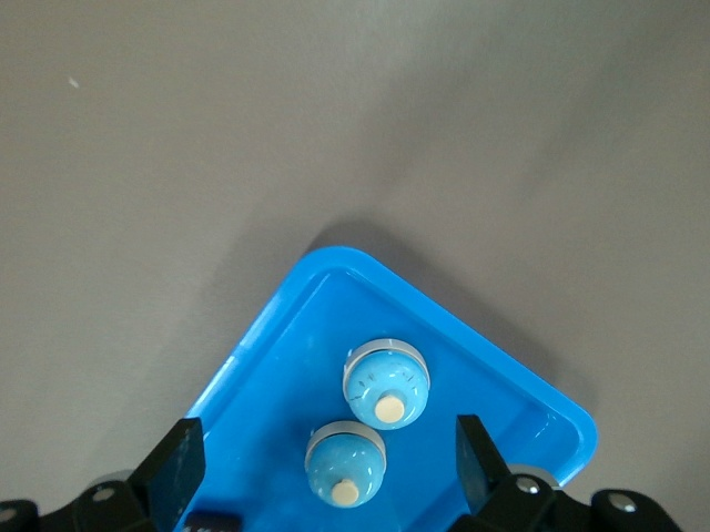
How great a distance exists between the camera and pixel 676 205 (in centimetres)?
29.0

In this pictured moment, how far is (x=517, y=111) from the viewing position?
0.272 meters

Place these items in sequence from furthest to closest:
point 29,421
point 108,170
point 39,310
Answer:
point 29,421
point 39,310
point 108,170

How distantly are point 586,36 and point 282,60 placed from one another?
0.187 metres

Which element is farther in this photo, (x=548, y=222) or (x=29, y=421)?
(x=29, y=421)

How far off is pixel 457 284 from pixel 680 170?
0.541 ft

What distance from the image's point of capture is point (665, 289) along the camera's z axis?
308mm

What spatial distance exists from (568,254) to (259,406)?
25.6 cm

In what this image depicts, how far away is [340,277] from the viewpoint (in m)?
0.304

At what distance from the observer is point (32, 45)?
0.261m

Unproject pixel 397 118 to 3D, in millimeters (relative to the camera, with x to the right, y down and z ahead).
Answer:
(25, -96, 274)

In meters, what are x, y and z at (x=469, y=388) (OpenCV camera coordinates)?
(0.087, 0.093, 0.331)

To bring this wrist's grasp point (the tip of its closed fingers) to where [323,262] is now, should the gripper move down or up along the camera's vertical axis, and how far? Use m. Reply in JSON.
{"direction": "up", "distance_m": 0.063}

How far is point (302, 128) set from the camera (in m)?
0.275

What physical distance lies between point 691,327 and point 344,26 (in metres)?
0.326

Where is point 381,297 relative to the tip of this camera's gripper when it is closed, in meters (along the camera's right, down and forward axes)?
(0.027, -0.038, 0.145)

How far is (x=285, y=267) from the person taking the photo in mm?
302

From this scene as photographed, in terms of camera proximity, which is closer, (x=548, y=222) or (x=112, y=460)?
(x=548, y=222)

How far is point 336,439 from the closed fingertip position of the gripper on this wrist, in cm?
17.4

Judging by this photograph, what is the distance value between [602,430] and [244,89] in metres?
0.371

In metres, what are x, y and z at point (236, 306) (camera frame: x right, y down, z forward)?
(-0.088, 0.028, 0.311)

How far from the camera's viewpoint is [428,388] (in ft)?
1.023

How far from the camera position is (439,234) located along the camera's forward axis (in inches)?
11.65

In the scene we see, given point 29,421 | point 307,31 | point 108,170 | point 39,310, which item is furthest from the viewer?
point 29,421

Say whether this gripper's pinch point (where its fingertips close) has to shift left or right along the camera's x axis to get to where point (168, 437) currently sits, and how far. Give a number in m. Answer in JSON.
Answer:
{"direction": "left", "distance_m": 0.048}

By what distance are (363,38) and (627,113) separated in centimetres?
17.5

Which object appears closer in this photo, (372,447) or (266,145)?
(266,145)
